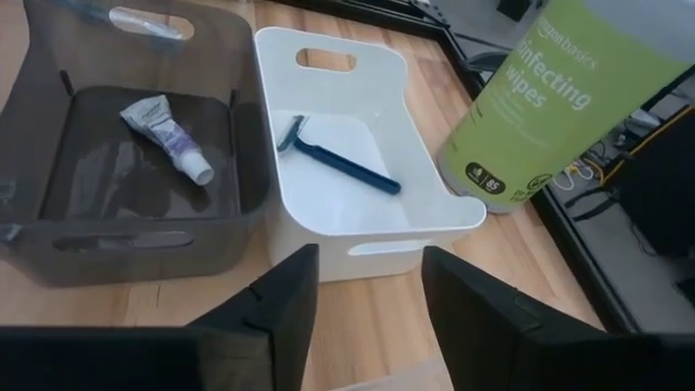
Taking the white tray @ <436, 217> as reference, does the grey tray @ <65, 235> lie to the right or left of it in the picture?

left

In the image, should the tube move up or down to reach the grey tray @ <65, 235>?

down

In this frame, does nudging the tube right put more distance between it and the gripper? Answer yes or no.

no

